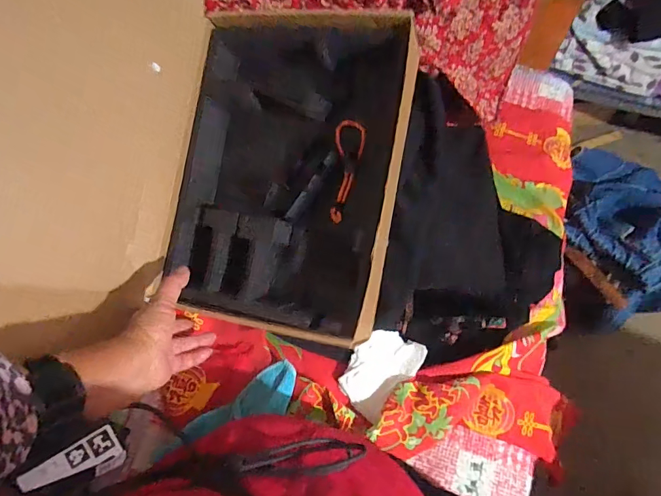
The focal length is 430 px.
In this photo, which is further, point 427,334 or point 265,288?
point 427,334

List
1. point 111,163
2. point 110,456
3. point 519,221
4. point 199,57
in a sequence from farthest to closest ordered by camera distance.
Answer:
point 519,221, point 199,57, point 111,163, point 110,456

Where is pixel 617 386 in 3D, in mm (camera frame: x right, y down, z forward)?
(630, 304, 934)

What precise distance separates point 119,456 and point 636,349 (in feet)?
3.340

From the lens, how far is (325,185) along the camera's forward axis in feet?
1.695

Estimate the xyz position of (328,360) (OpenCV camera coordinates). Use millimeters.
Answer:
(-2, 150, 568)

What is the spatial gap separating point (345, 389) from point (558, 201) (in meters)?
0.458

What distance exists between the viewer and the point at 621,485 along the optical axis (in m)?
0.883

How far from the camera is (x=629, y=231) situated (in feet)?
2.488

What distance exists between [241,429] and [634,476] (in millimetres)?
901

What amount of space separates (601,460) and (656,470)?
0.100m

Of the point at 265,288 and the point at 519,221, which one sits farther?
the point at 519,221

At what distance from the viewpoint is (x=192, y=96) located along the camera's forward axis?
522 millimetres

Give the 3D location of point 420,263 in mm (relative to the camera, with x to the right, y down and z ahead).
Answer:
(115, 20, 543)

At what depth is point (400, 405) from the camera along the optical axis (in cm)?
52.8

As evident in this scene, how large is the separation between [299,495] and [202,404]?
229 millimetres

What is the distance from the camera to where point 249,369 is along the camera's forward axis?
55.6 centimetres

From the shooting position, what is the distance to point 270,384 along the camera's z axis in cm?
54.4

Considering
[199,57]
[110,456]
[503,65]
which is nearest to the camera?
[110,456]

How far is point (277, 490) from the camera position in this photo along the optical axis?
35.8 centimetres

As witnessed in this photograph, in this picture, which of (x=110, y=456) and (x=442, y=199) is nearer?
(x=110, y=456)

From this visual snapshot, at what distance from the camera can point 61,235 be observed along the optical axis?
44.5 cm

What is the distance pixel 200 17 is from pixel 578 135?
4.244 ft
